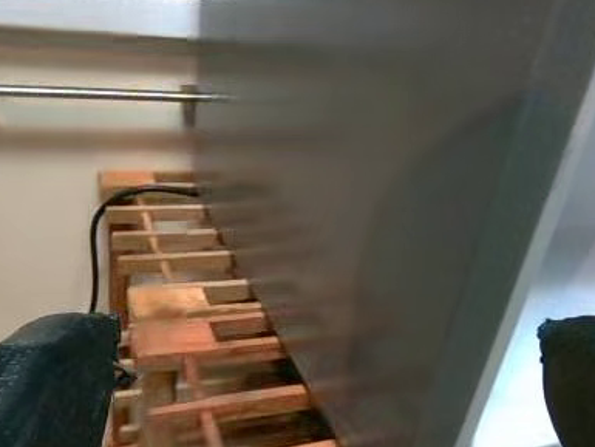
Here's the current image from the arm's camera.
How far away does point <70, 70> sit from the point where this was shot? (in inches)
21.6 in
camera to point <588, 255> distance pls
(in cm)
49.6 cm
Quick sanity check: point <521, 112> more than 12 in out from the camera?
Nope
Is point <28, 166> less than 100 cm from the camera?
Yep
